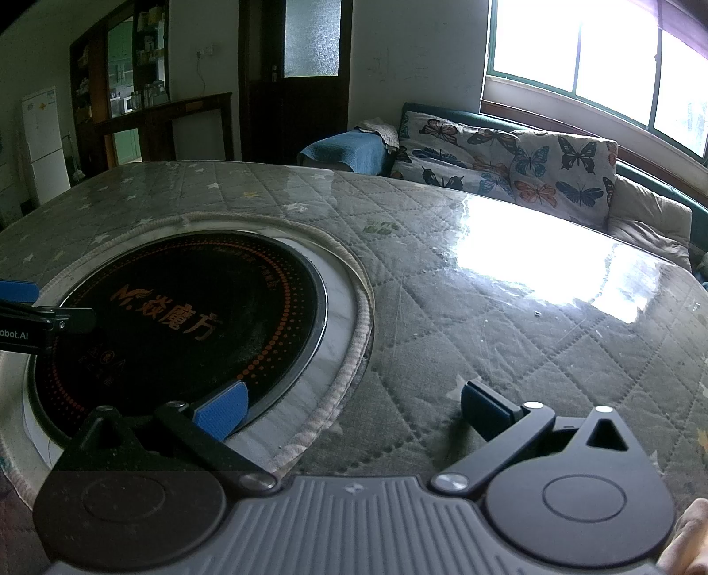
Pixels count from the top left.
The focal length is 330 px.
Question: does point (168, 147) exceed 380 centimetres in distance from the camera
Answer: no

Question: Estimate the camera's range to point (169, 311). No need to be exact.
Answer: The estimated depth of point (169, 311) from the camera is 16 centimetres.

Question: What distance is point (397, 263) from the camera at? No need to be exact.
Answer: Relative to the camera, point (397, 263) sits at a depth of 24 centimetres.

